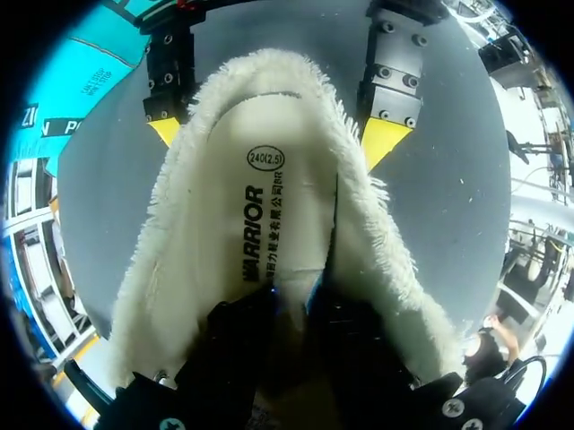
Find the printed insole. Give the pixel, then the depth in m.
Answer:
[259, 216], 0.093 m

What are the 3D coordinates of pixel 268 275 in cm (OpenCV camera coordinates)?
(-1.3, 2.9, 9.8)

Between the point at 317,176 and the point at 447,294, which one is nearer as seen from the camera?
the point at 317,176

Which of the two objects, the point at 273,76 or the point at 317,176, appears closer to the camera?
the point at 273,76

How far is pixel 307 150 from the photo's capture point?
0.08 m

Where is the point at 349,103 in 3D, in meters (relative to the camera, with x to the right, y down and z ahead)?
(0.034, -0.071, 0.095)

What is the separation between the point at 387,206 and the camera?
4.14 inches

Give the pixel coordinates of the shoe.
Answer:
[387, 261]

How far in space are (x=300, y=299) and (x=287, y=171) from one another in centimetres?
6.6

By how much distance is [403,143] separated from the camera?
9.8cm

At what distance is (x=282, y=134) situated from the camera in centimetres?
7.7

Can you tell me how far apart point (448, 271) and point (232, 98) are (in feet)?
0.62

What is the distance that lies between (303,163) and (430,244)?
0.346ft

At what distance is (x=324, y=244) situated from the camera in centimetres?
8.9

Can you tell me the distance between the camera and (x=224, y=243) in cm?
9.3

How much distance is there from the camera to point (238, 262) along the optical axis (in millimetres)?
96

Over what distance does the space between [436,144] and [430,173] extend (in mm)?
22

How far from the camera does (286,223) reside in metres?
0.09

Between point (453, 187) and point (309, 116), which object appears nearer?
point (309, 116)
